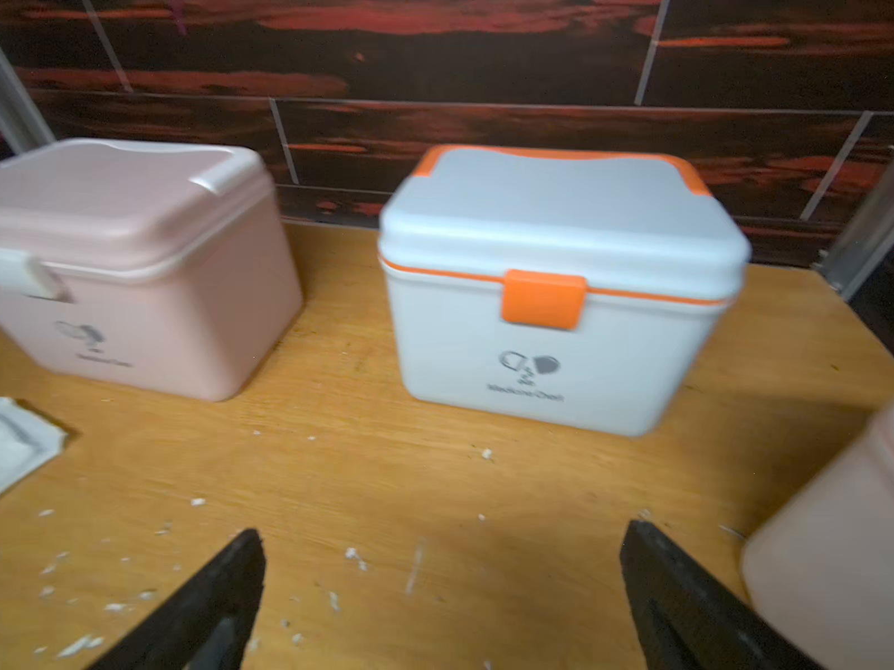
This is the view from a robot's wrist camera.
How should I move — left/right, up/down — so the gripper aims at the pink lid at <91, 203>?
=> Left: 23.8 cm; up: 4.8 cm
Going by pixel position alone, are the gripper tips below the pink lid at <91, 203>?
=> Yes
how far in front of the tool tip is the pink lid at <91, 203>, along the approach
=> Approximately 19.8 cm
